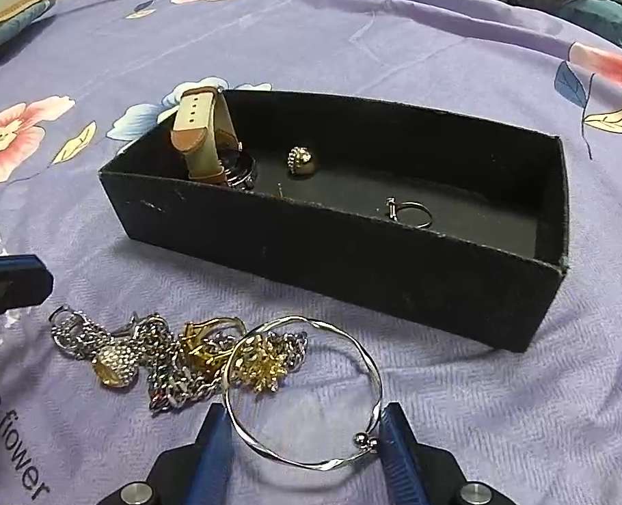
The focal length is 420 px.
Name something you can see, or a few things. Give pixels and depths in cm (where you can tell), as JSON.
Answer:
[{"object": "thin silver bangle", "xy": [305, 390]}, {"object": "purple flowered cloth", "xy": [544, 411], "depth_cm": 11.6}, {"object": "long black box", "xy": [339, 260], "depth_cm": 14.8}]

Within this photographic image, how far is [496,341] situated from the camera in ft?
0.449

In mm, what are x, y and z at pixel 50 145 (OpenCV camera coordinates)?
(-211, -95, 290)

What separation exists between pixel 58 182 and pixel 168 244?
13.0 centimetres

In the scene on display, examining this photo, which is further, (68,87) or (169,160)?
(68,87)

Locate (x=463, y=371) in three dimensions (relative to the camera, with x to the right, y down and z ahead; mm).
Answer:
(53, 40, 134)

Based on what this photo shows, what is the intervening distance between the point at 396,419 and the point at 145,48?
1.555 feet

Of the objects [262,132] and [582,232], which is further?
[262,132]

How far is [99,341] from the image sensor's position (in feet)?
0.529

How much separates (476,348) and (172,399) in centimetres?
11.1

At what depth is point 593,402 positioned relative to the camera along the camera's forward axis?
11.3cm

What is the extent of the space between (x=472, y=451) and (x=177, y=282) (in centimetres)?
13.8

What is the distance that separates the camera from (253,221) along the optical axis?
15.5cm

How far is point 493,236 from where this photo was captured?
0.181 m

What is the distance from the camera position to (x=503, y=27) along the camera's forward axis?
0.348 m

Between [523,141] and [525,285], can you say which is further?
[523,141]

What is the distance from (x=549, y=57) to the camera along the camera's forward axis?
309mm

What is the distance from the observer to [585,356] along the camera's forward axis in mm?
126
